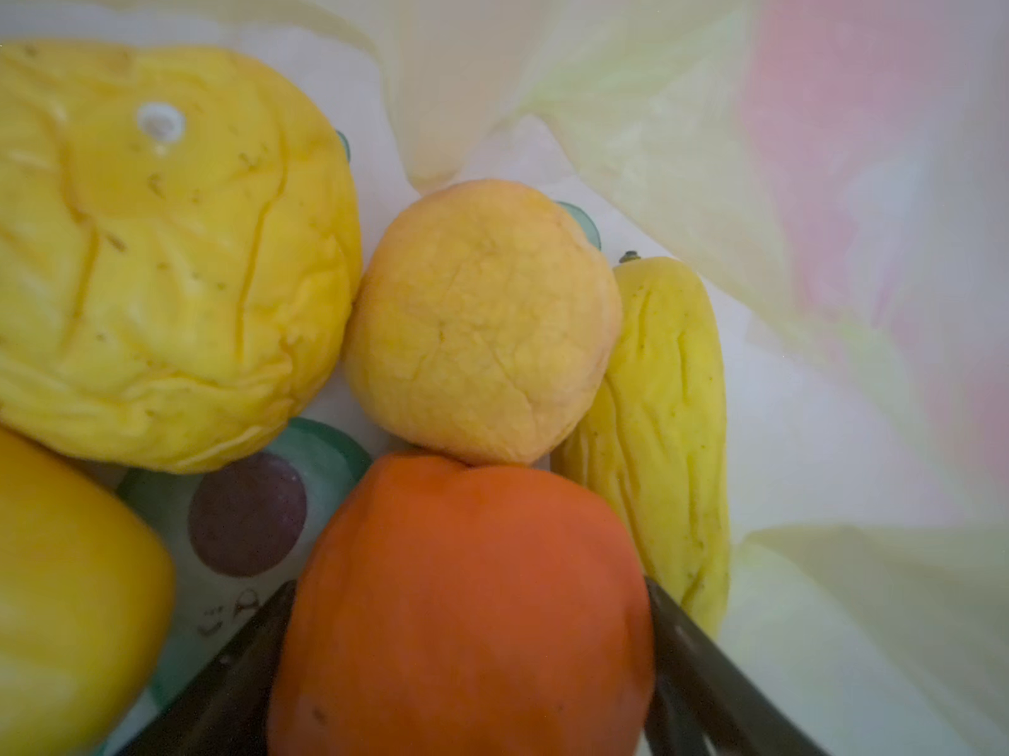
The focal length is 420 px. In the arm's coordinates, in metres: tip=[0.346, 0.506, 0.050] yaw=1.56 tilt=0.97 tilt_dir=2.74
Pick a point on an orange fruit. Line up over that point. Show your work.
Orange fruit: at (457, 523)
Where the gripper would land: (460, 601)
Gap right in the image ≈ -0.015 m
Gap up in the image ≈ 0.014 m
Image right, in the arm's axes = (cos(yaw), sin(yaw)) = (cos(1.56), sin(1.56)) = (0.011, 1.000)
Image up, in the arm's axes = (-sin(yaw), cos(yaw)) = (-1.000, 0.011)
Move = gap right × image right + gap up × image up = -0.015 × (0.011, 1.000) + 0.014 × (-1.000, 0.011) = (-0.014, -0.015) m
Target = tip + move = (0.346, 0.506) + (-0.014, -0.015) = (0.332, 0.491) m
Length of the move = √((-0.014)² + (-0.015)²) = 0.021 m
Lined up before moving (within 0.02 m)? 0.021 ≥ 0.02, so no
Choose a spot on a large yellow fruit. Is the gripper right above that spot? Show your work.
Large yellow fruit: at (110, 256)
Where the gripper would land: (460, 601)
Gap right in the image ≈ -0.069 m
Gap up in the image ≈ 0.043 m
Image right, in the arm's axes = (cos(yaw), sin(yaw)) = (cos(1.56), sin(1.56)) = (0.011, 1.000)
Image up, in the arm's axes = (-sin(yaw), cos(yaw)) = (-1.000, 0.011)
Move = gap right × image right + gap up × image up = -0.069 × (0.011, 1.000) + 0.043 × (-1.000, 0.011) = (-0.044, -0.069) m
Target = tip + move = (0.346, 0.506) + (-0.044, -0.069) = (0.302, 0.437) m
Length of the move = √((-0.044)² + (-0.069)²) = 0.082 m
Lined up (within 0.02 m)? 0.082 ≥ 0.02, so no
